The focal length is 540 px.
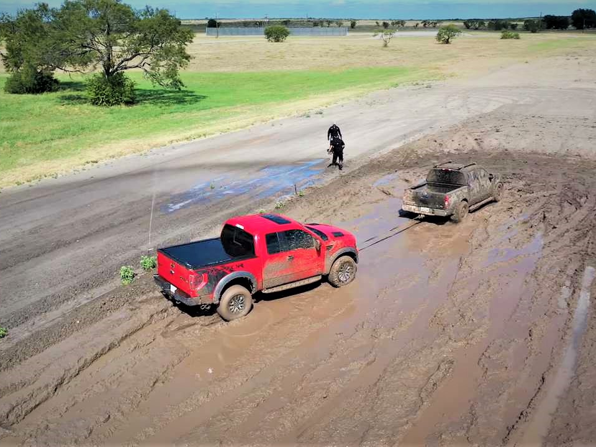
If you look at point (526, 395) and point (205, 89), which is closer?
point (526, 395)

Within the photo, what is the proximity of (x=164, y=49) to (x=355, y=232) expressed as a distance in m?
32.3

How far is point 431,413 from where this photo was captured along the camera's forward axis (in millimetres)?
8402

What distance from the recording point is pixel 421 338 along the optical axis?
34.4ft

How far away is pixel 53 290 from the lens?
41.3 feet

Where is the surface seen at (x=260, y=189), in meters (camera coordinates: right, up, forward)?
(-1.46, 1.34, 20.95)

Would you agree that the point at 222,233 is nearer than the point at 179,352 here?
No

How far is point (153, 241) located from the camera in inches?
616

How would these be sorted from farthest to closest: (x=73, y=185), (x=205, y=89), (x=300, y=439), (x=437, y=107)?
(x=205, y=89) > (x=437, y=107) > (x=73, y=185) > (x=300, y=439)

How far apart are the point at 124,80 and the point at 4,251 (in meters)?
32.6

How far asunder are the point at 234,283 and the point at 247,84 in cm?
4848

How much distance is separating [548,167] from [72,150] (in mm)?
22937

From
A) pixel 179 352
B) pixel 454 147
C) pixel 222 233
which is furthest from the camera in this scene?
pixel 454 147

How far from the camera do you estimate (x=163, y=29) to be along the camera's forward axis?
42.3 m

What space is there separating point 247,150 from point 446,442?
21464 mm

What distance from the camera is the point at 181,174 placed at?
2314cm

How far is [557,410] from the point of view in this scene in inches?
334

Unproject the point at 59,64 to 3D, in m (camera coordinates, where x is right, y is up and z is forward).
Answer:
(-18.82, 12.50, 42.23)

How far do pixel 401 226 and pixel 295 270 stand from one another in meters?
6.02

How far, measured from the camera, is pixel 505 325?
11.0m

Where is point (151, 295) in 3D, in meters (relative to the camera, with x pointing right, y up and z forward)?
(-3.33, -1.62, 12.17)

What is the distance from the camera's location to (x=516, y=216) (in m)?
17.4
